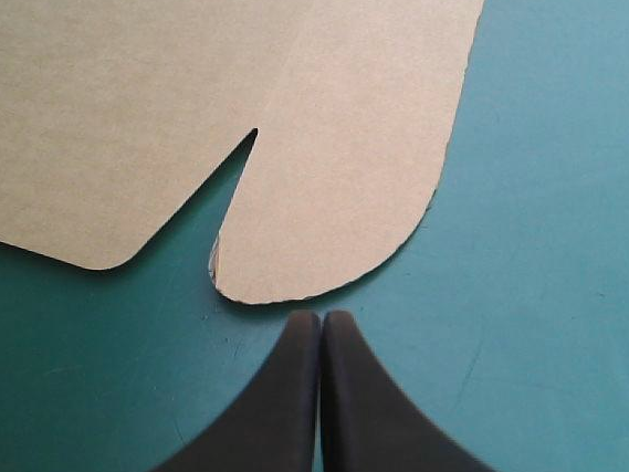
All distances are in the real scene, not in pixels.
Pixel (499, 294) and pixel (520, 116) sit about 0.11 m from each other.
Out of pixel (483, 46) and pixel (499, 294), the one further from the camera is pixel (483, 46).
Pixel (520, 116) lies at roughly 0.30 m from the camera.
In camera coordinates, pixel (219, 21) has a depth of 0.33 m.
Of the two, pixel (259, 333) and pixel (168, 75), the farther is pixel (168, 75).
